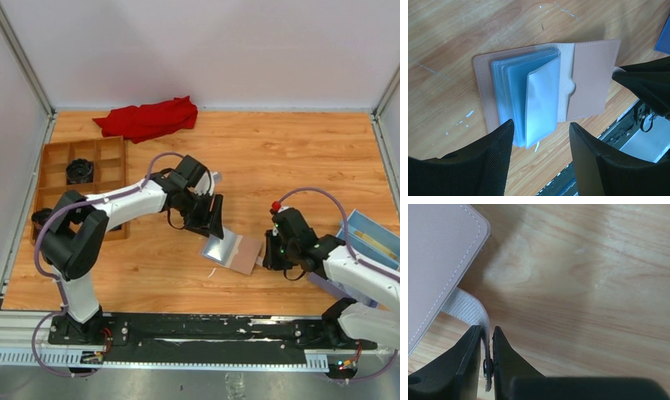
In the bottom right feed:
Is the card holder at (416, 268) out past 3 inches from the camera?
Yes.

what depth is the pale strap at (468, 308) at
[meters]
0.146 meters.

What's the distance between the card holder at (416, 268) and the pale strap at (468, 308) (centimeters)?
3.6 centimeters.

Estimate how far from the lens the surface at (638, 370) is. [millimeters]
157 millimeters.

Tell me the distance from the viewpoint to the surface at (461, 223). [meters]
0.112 meters.

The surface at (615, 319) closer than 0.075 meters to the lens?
No.

